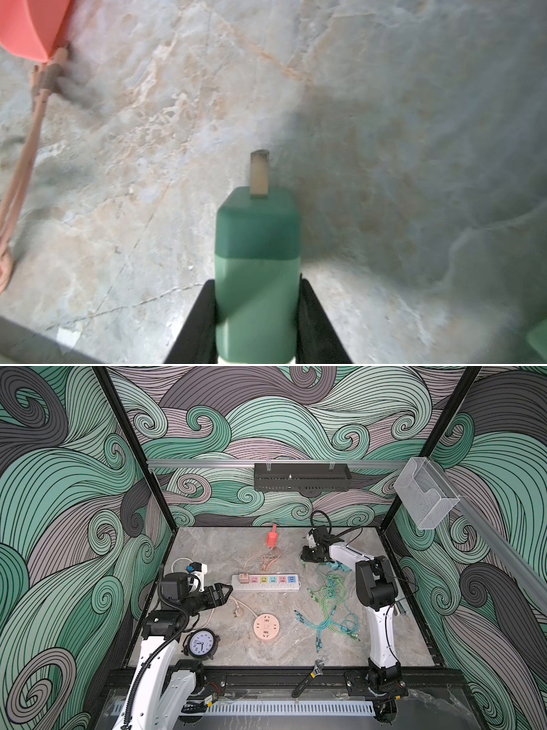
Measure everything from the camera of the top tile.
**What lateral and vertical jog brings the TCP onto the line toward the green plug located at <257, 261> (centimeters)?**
0.1 to the right / 2.7 up

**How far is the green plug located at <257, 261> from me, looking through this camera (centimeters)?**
7.3

